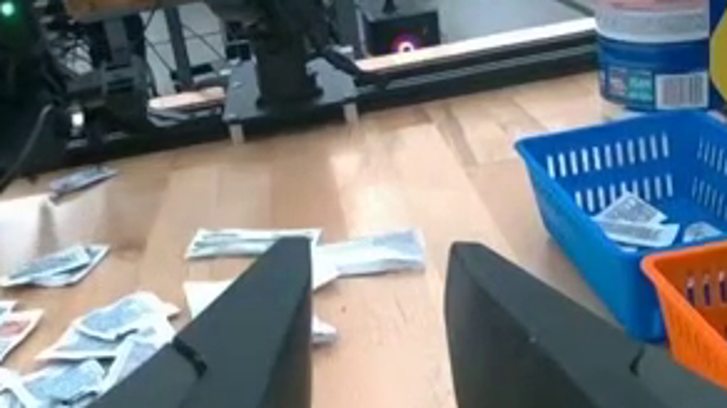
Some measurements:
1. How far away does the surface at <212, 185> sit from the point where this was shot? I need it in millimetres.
650
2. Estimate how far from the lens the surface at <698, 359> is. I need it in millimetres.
327
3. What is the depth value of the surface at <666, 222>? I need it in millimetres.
493
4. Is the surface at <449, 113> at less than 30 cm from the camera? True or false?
false
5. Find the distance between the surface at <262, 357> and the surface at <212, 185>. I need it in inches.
23.3
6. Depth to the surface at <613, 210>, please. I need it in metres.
0.496
